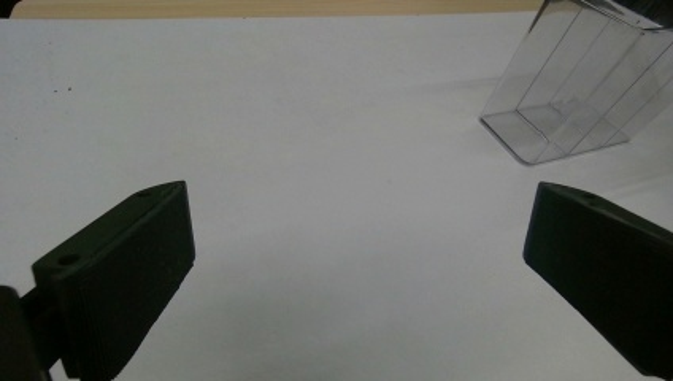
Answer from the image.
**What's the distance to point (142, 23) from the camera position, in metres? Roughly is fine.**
About 0.30 metres.

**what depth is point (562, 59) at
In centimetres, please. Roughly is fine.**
About 21 centimetres.

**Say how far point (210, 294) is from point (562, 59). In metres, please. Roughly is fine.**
About 0.24 metres.

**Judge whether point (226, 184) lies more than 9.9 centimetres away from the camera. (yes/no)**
Yes.

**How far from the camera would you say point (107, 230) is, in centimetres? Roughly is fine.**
About 6 centimetres.

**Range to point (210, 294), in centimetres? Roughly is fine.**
About 16 centimetres.

